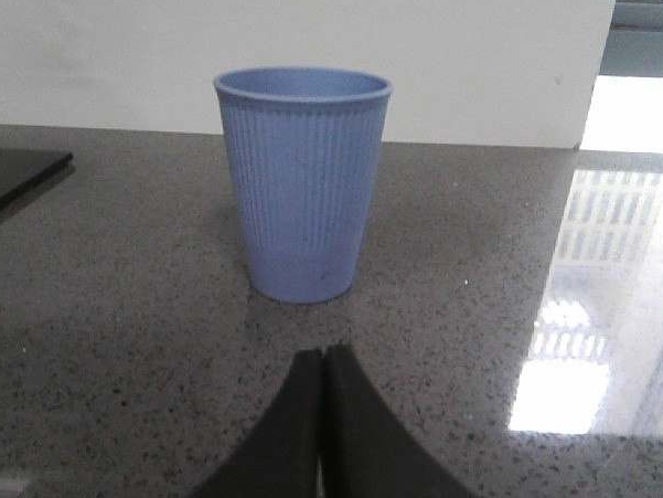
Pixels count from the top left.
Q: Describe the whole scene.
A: A blue ribbed cup stands on a shiny, speckled grey surface with a pale wall behind it. Bright light reflects off the surface on the right, and part of a dark flat object shows at the left edge. Dark gripper fingers reach in from the bottom of the view.
Q: How far back from the lens is the grey speckled counter near (104,296) in inches? Tell me briefly.
A: Maybe 10.9 inches.
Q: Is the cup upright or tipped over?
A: The cup is upright.
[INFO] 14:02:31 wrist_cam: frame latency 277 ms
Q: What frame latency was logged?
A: 277 ms
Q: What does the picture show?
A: It shows a blue ribbed cup on a speckled grey counter, with a dark gripper in the foreground.
Q: Looking at this photo, what's the depth of point (0,40) in inches? Tell me briefly.
A: About 20.3 inches.
